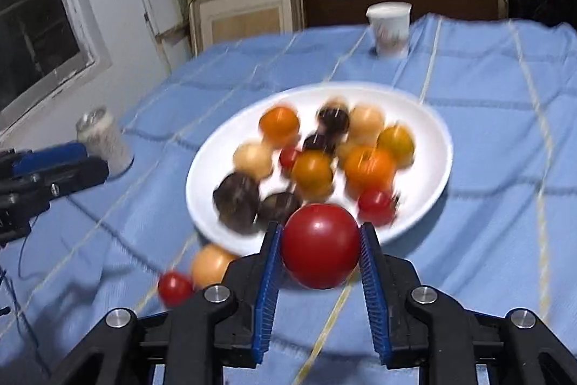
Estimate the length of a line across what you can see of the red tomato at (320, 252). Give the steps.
Real size ≈ 3.1 cm
Endpoints: (320, 203), (320, 289)
Size in the image = 289 − 203 = 86 px
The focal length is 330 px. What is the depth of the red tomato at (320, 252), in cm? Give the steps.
Distance from the camera = focal length × real size ÷ size in the image = 330 × 3.1 ÷ 86 = 11.9 cm
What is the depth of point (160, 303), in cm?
23.9
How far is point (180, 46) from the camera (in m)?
1.61
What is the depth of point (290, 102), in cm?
41.2
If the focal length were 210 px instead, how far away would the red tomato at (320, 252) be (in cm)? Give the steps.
Distance from the camera = focal length × real size ÷ size in the image = 210 × 3.1 ÷ 86 = 7.6 cm
